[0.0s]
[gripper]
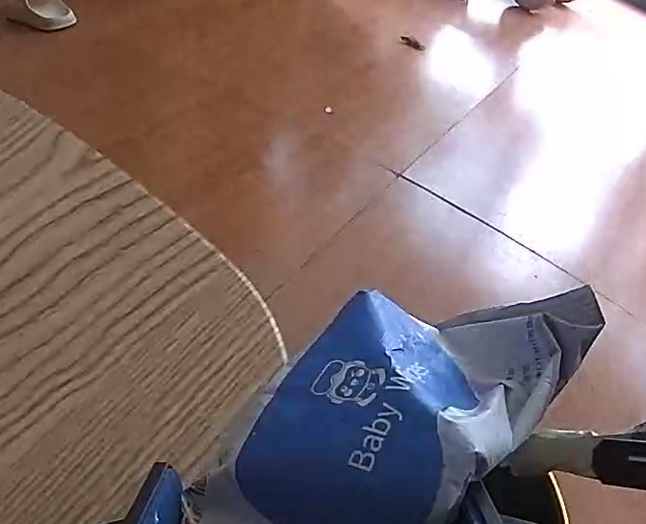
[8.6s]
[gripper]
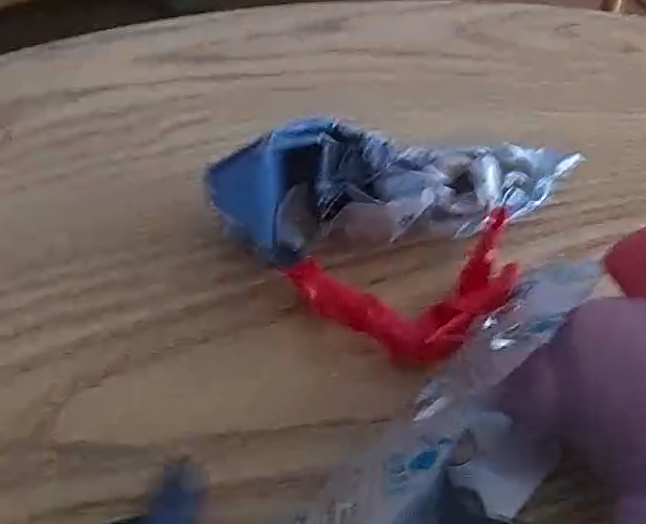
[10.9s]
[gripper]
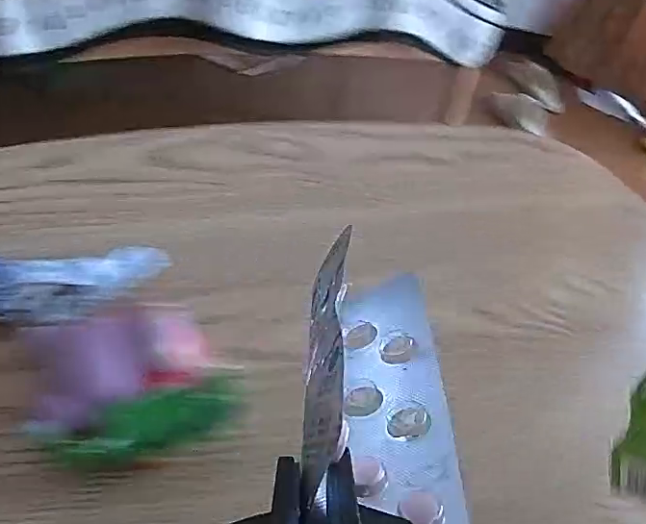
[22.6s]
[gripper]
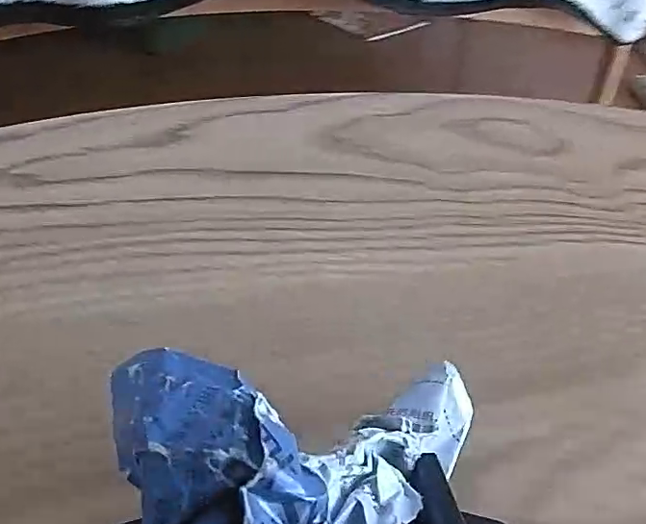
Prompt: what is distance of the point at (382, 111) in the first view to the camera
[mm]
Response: 1185 millimetres

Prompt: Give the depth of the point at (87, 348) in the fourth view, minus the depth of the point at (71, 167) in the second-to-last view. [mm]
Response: -200 millimetres

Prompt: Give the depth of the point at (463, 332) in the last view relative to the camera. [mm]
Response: 188 millimetres

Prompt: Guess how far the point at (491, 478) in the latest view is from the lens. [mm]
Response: 153 millimetres

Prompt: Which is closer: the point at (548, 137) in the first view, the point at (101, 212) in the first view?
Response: the point at (101, 212) in the first view

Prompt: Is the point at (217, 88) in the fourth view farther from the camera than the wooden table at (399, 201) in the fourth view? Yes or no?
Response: yes

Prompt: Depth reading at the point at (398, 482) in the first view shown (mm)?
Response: 104 millimetres

